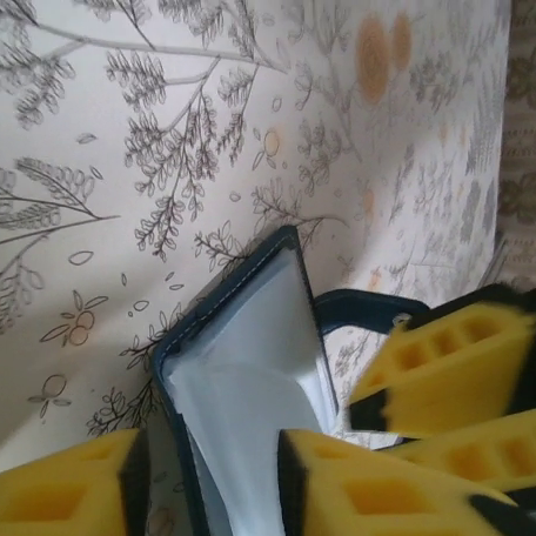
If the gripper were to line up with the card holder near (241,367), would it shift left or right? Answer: I'm going with right.
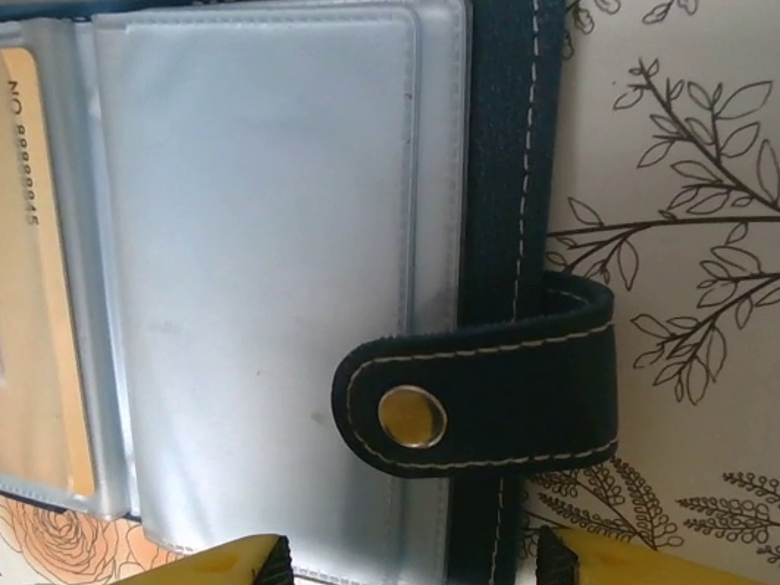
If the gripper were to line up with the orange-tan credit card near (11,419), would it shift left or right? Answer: I'm going with left.
